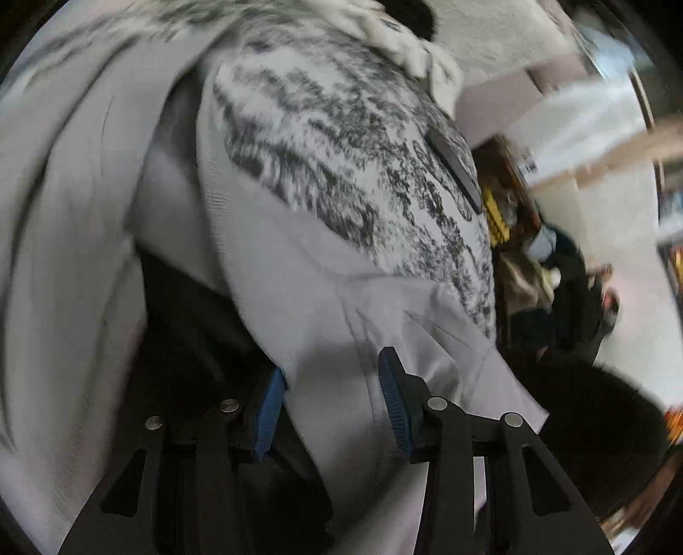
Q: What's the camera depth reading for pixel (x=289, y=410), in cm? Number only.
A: 11.0
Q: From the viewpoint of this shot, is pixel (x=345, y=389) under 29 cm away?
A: Yes.
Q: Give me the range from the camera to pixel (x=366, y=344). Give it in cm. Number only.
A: 13.5
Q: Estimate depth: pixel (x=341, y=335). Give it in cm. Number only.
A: 13.0
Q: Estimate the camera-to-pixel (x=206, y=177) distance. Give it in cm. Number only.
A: 10.5
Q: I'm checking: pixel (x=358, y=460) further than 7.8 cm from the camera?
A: Yes.
